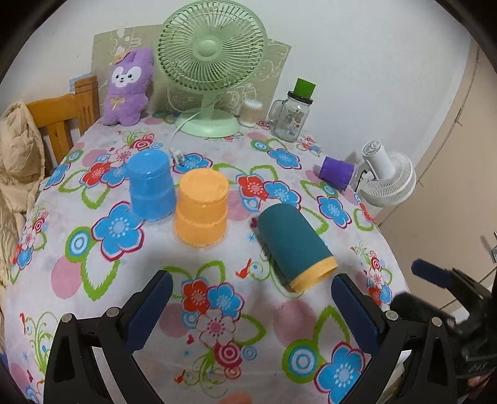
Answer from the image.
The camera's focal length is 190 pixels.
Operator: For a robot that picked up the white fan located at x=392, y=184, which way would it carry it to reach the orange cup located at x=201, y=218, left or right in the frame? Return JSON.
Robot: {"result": "left"}
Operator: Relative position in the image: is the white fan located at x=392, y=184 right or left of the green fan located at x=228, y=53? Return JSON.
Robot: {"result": "right"}
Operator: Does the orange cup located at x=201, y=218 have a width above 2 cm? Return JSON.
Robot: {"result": true}
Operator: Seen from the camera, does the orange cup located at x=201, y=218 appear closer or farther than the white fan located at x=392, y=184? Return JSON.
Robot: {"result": "closer"}
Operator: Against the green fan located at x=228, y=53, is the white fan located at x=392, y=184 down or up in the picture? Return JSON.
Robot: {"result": "down"}
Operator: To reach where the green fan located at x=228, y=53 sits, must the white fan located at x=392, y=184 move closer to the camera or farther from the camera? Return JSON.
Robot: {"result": "closer"}
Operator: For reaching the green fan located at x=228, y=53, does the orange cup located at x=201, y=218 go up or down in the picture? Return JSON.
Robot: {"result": "up"}
